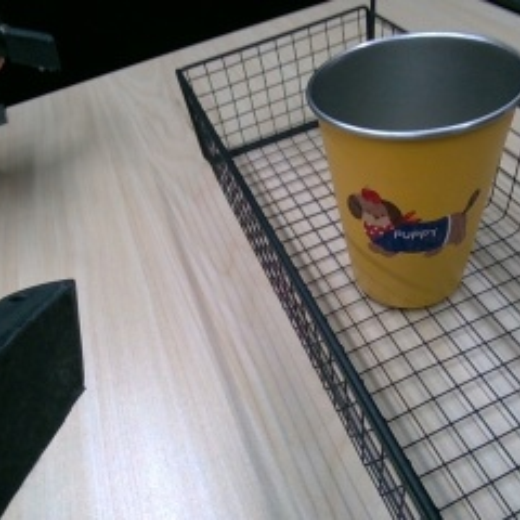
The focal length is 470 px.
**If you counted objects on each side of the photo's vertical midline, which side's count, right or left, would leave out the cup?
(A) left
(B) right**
(A)

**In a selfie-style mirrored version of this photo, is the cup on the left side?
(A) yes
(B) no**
(A)

